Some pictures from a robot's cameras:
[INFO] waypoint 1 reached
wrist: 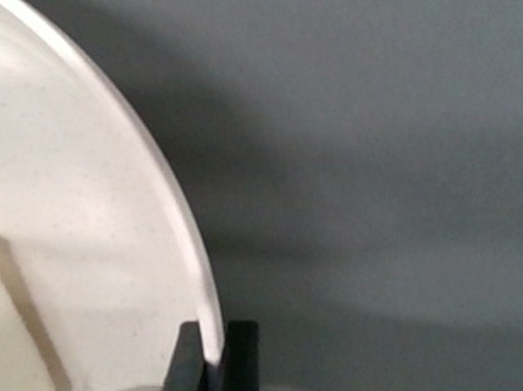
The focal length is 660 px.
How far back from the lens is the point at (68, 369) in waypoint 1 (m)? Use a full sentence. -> The camera's distance to the point at (68, 369) in waypoint 1 comes out to 0.218 m.
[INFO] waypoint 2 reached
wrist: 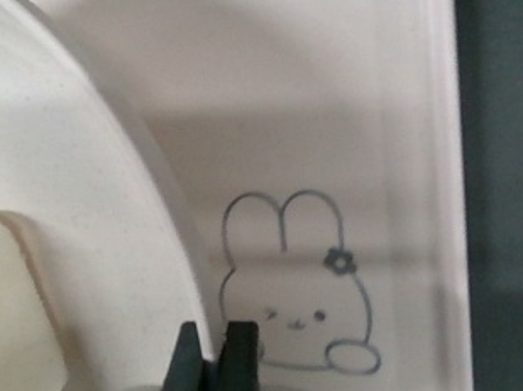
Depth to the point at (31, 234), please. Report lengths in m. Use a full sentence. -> Measured from the camera, the point at (31, 234) is 0.216 m away.
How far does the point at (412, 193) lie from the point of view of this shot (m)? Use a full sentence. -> The distance from the camera to the point at (412, 193) is 0.207 m.
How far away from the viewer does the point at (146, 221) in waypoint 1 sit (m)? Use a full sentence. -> The depth of the point at (146, 221) in waypoint 1 is 0.185 m.
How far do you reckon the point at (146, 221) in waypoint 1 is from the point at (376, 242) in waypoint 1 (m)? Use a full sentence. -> As the crow flies, the point at (146, 221) in waypoint 1 to the point at (376, 242) in waypoint 1 is 0.067 m.
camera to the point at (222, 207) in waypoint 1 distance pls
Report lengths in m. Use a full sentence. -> The camera sees the point at (222, 207) in waypoint 1 at a depth of 0.195 m.
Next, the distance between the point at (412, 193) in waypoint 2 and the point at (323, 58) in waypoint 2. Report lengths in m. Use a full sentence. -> The distance separating the point at (412, 193) in waypoint 2 and the point at (323, 58) in waypoint 2 is roughly 0.051 m.
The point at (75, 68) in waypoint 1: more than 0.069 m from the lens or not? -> Yep.
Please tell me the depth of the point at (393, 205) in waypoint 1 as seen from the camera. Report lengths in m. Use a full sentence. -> Along the camera's viewing axis, the point at (393, 205) in waypoint 1 is 0.190 m out.
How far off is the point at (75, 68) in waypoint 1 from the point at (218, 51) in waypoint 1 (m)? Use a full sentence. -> Measured point to point, the point at (218, 51) in waypoint 1 and the point at (75, 68) in waypoint 1 are 0.047 m apart.
